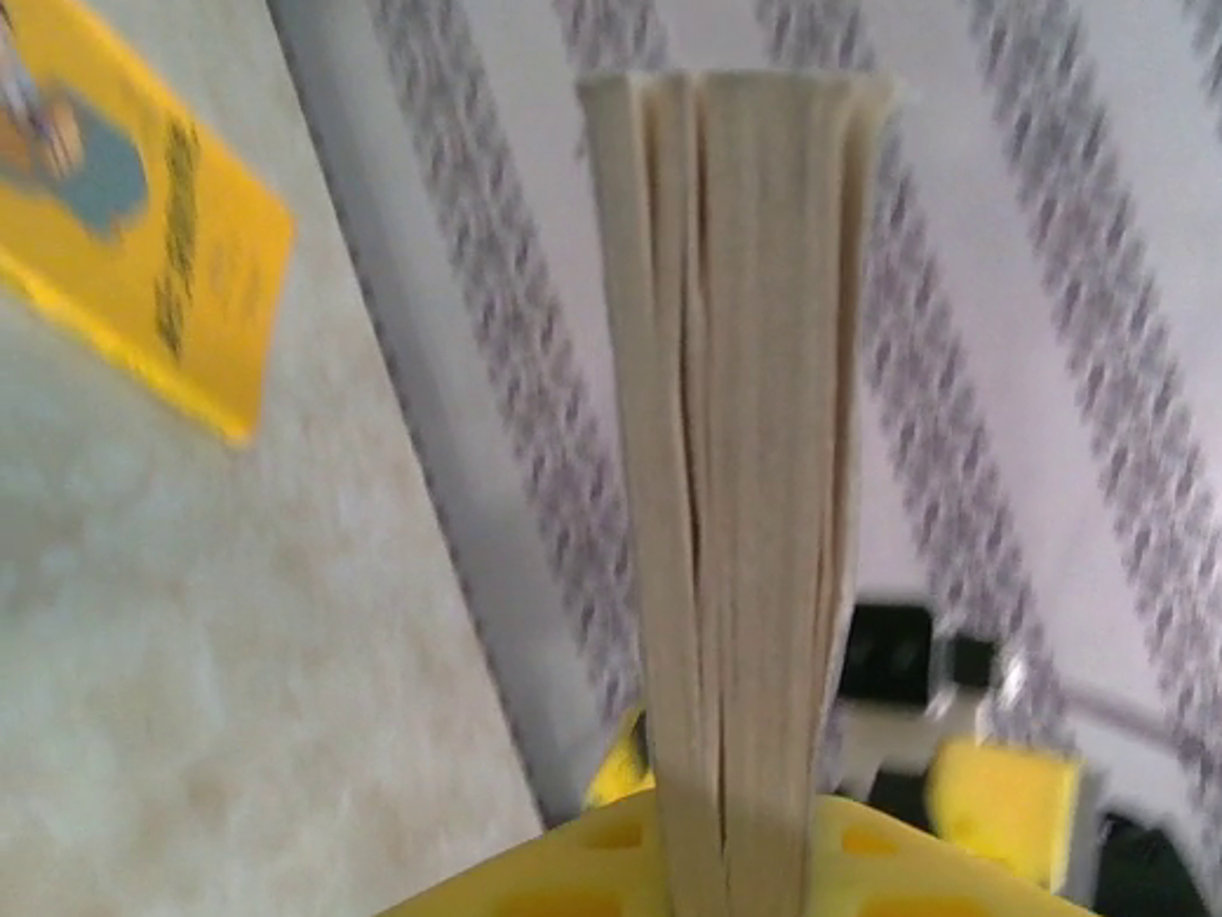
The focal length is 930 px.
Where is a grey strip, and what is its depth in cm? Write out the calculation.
Location: (1023, 19)
Opposite edges: (1100, 476), (1200, 449)
Size in the image = √((1200 − 1100)² + (476 − 449)²) = 104 px
Real size ≈ 6.9 cm
Depth = focal length × real size ÷ size in the image = 930 × 6.9 ÷ 104 = 61.7 cm
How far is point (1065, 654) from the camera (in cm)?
66.4
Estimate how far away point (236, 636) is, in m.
0.41
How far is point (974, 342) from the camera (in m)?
0.65
